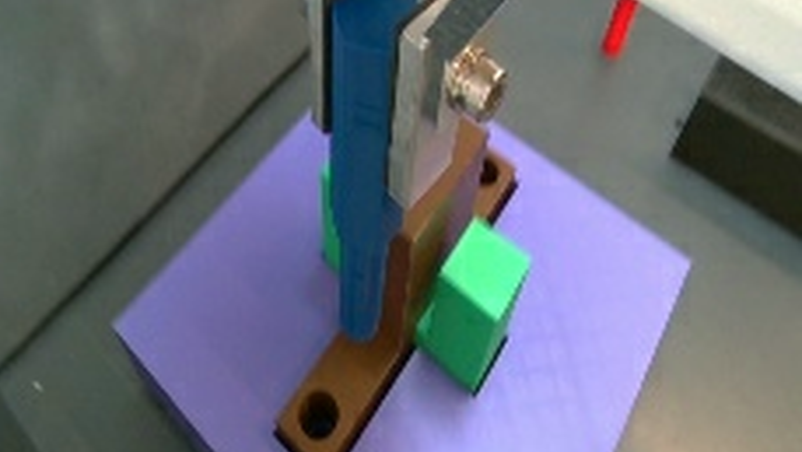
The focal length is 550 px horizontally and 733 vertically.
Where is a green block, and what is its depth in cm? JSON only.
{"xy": [464, 324], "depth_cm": 24.9}
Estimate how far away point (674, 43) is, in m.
0.475
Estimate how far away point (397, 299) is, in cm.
24.9
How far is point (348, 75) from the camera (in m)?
0.131
